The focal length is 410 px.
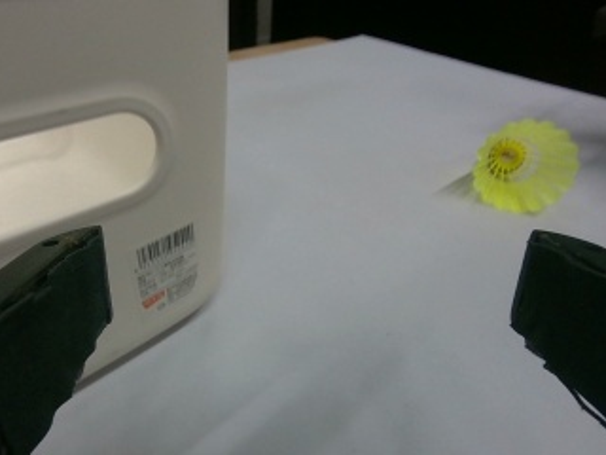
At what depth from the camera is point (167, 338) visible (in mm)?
186

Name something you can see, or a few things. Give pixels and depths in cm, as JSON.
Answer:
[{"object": "bin", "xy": [42, 143], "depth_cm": 30.2}, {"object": "shuttlecock", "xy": [527, 165], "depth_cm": 30.3}]

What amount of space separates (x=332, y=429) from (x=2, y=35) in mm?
167

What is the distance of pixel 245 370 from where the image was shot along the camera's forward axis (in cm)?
17.8

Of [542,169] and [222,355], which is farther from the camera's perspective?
[542,169]

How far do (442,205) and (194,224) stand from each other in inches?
7.70

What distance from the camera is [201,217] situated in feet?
0.554

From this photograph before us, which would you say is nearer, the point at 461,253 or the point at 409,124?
the point at 461,253

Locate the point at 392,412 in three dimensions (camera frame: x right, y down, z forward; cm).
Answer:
(3.7, 7.7, 17.4)

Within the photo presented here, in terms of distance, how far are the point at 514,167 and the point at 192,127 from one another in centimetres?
24.9

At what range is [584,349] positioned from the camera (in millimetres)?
75

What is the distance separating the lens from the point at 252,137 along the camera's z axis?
1.143ft

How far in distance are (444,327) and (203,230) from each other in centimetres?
13.0

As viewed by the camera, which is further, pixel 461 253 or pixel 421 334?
pixel 461 253

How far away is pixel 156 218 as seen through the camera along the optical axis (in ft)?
0.495

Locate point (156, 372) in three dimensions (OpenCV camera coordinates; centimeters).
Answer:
(-6.3, 6.2, 17.2)

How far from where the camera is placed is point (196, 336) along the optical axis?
0.188m

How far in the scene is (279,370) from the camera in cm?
18.1
